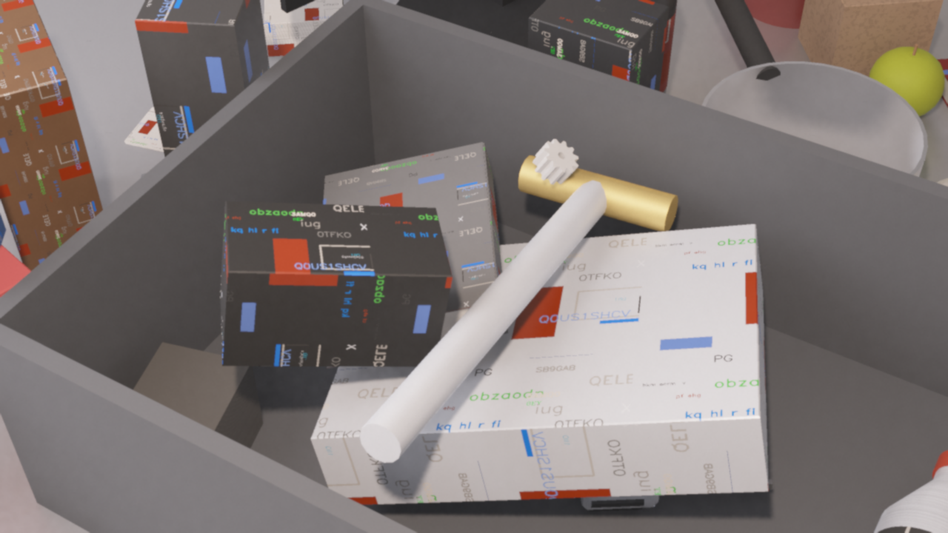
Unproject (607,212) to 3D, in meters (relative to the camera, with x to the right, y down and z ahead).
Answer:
(0.093, -0.037, 0.907)

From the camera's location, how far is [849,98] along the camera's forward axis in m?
1.052

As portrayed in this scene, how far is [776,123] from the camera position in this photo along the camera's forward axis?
1088mm

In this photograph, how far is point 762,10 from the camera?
1249 mm

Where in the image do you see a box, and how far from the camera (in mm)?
(331,285), 732 mm

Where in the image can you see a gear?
(555, 161)

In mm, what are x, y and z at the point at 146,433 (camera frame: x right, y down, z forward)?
(-177, 90, 705)

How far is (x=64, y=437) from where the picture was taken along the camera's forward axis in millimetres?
768

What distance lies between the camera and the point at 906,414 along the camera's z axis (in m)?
0.907

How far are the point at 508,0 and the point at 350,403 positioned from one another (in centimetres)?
57.8

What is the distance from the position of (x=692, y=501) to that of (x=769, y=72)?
1.235ft

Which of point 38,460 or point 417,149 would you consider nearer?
point 38,460

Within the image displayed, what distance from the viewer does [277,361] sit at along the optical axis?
2.500 ft

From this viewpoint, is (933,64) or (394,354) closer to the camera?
(394,354)

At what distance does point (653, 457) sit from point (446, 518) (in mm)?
164

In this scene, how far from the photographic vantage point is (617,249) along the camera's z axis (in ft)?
2.910

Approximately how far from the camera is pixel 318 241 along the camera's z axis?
2.452ft

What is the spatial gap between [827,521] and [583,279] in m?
0.222

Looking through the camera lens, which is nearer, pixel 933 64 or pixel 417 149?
pixel 417 149
